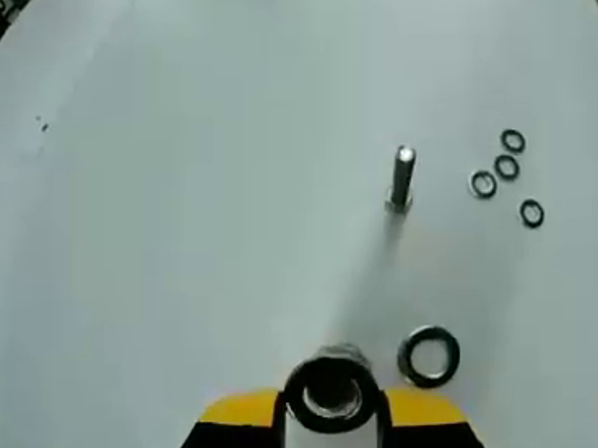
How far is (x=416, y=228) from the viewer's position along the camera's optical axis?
0.651 ft

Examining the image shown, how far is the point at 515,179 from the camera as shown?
19.3 cm

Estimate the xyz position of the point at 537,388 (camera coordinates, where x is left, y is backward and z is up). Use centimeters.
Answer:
(-14.3, -15.4, -10.0)

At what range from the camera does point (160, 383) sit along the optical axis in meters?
0.202

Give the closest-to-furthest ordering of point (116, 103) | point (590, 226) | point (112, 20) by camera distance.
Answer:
point (590, 226) < point (116, 103) < point (112, 20)

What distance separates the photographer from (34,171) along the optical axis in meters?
0.295

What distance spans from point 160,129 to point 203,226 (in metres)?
0.102

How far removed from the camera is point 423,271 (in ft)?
0.624

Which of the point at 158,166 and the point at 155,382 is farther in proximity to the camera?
the point at 158,166

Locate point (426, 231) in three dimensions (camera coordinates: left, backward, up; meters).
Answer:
(-0.076, -0.196, -0.004)

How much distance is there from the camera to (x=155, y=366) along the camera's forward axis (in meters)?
0.206

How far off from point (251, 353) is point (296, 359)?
0.028 meters

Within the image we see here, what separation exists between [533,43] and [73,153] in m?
0.442

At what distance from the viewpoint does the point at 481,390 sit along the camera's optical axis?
163 millimetres

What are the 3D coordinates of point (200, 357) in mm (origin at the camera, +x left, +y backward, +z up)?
(64, -202, -84)

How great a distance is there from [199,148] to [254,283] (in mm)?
111

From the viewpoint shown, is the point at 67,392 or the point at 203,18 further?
the point at 203,18

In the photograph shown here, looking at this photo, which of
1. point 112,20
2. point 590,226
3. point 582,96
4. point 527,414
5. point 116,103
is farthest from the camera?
point 112,20

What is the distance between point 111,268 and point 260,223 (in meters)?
0.126

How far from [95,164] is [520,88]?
1.191 feet

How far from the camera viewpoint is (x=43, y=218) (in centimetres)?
27.0

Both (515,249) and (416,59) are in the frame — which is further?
(416,59)

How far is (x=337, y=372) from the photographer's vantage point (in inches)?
4.76
